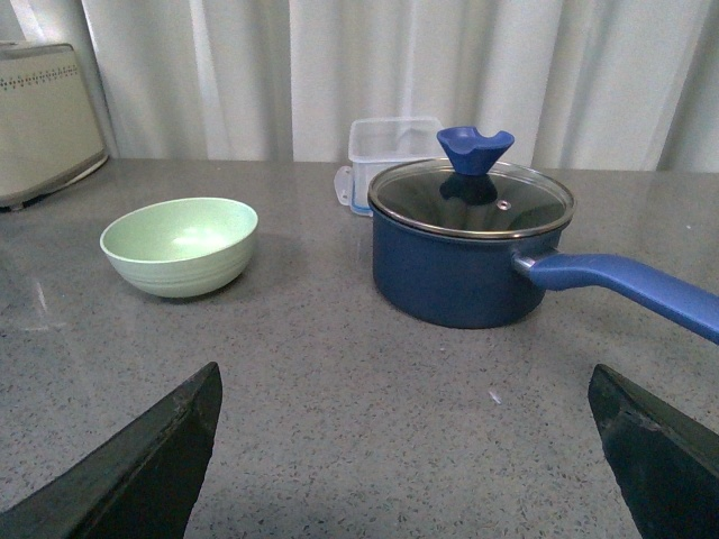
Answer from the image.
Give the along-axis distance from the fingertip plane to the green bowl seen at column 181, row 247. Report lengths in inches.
13.0 inches along the approach axis.
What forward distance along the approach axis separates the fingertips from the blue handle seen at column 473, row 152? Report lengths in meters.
0.263 meters more.
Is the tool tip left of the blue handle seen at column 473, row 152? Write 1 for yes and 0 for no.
1
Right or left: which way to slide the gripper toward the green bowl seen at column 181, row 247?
Hmm, left.
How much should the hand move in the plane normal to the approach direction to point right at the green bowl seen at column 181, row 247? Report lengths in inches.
Shift 7.5 inches to the left and 5.3 inches down.
